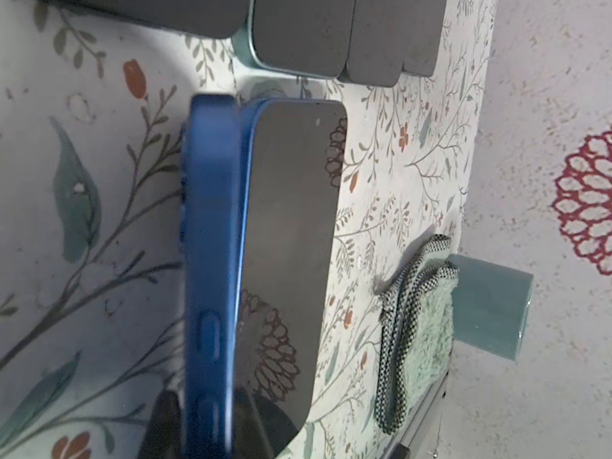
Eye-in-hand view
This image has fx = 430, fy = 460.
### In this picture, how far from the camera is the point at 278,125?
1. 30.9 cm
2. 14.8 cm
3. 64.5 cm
2

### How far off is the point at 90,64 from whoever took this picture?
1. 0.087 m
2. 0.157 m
1

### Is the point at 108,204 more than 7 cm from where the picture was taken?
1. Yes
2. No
1

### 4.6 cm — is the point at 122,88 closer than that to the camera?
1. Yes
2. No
2

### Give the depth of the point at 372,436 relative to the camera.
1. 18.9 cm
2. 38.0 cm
2

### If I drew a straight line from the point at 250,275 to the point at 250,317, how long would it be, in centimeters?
1.6 cm

